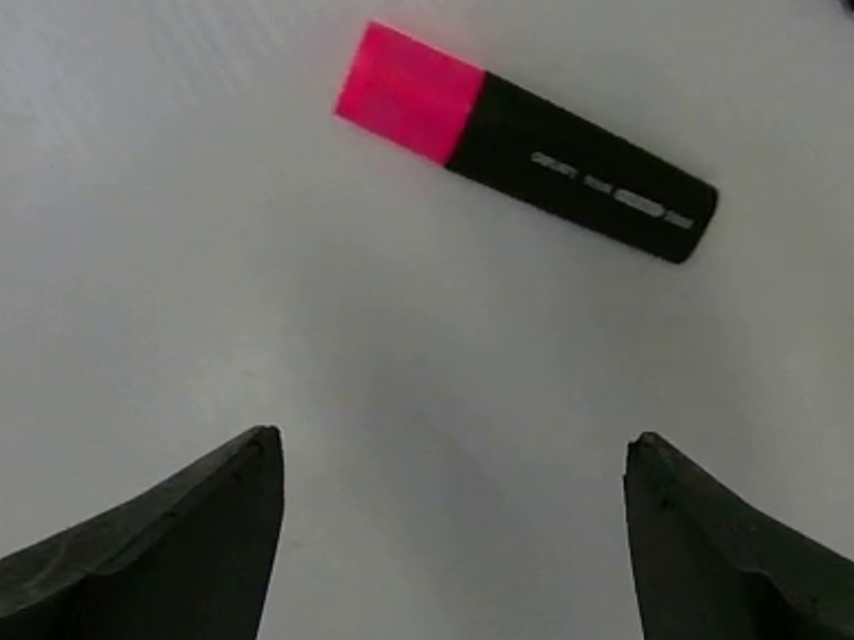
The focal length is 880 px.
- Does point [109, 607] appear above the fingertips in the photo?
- no
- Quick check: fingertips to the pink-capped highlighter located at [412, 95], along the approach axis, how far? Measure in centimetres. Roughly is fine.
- about 11 centimetres
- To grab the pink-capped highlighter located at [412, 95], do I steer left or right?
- left
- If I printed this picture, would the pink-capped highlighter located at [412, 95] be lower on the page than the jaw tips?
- no
